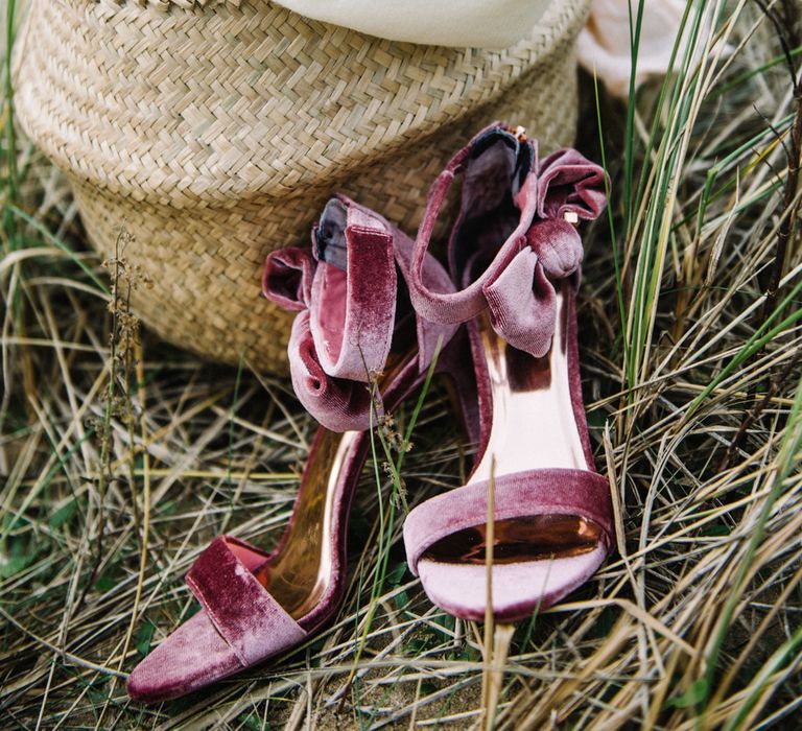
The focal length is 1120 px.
<question>Estimate, in the real 3D scene, the distance from point (297, 569) to the gold insole at pixel (527, 449). I need it in cm. Roughly is fine. Answer in a sentence.</question>
<answer>Taking depth into account, point (297, 569) and the gold insole at pixel (527, 449) are 12 cm apart.</answer>
<question>Determine whether the pink velvet high heel sandal at pixel (340, 398) is located at a distance greater than 100 cm from the camera.</question>
<answer>no</answer>
<question>please estimate depth for the velvet bow at pixel (545, 252)
I need it in cm. Roughly is fine. Answer in a sentence.</question>
<answer>In camera coordinates, the velvet bow at pixel (545, 252) has a depth of 48 cm.</answer>
<question>What's the distance from my viewpoint to point (528, 593) in cm? Roughly is fine. Answer in a sentence.</question>
<answer>The range from the camera to point (528, 593) is 43 cm.</answer>
<question>Are the camera and the gold insole at pixel (527, 449) separated by more than 23 cm?</question>
<answer>yes</answer>
<question>What's the as-the-crow-flies distance from the velvet bow at pixel (545, 252) to the pink velvet high heel sandal at pixel (340, 398) in cm? Roughly is fine. Answer in a sentence.</question>
<answer>The segment joining the velvet bow at pixel (545, 252) and the pink velvet high heel sandal at pixel (340, 398) has a length of 11 cm.</answer>
